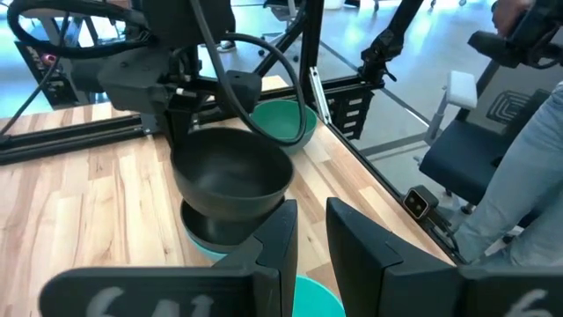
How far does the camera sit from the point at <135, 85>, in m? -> 0.234m.
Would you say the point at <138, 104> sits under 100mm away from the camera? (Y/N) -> N.
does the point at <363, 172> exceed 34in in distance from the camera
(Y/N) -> N.
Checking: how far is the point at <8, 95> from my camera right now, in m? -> 2.274m.
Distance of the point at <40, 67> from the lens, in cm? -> 196.6cm.
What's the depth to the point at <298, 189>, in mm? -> 568mm.
